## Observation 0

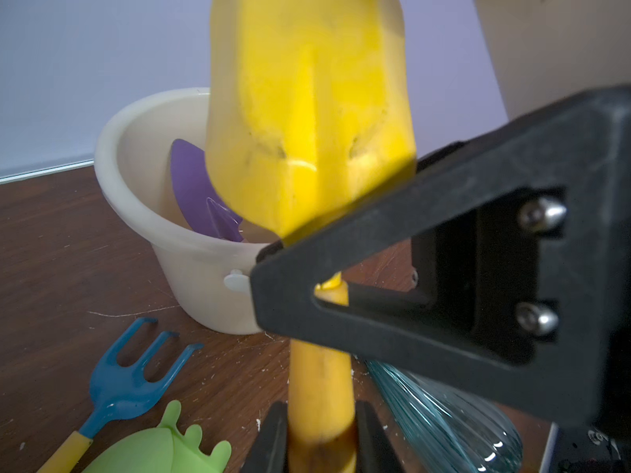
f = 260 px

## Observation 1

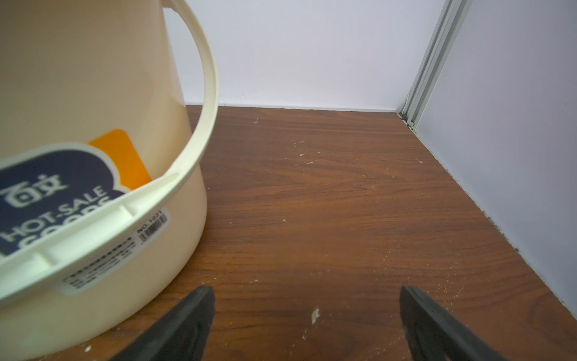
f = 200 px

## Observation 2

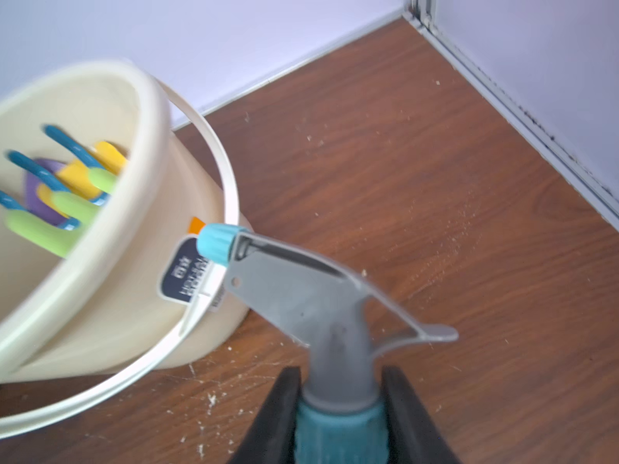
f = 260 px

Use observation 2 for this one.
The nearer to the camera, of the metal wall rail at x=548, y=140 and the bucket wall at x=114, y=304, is the bucket wall.
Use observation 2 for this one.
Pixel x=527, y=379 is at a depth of 7.9 inches.
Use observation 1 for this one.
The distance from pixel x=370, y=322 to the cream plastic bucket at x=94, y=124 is 8.3 inches.
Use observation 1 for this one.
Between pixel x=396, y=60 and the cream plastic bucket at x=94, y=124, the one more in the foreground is the cream plastic bucket at x=94, y=124.
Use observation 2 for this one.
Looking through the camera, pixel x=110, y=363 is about 6.8 inches away.
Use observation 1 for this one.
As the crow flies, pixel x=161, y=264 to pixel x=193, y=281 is 1.7 inches.
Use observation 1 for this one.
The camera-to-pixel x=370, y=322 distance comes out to 6.5 inches.
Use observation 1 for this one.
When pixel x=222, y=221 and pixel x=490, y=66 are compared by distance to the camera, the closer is pixel x=222, y=221.
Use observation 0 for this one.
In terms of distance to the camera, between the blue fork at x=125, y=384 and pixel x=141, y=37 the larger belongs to pixel x=141, y=37.
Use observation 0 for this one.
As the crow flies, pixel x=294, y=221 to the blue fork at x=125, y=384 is 10.9 inches.
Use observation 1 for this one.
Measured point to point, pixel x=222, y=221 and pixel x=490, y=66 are 17.6 inches apart.
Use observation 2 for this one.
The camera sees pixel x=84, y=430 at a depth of 11.3 inches.
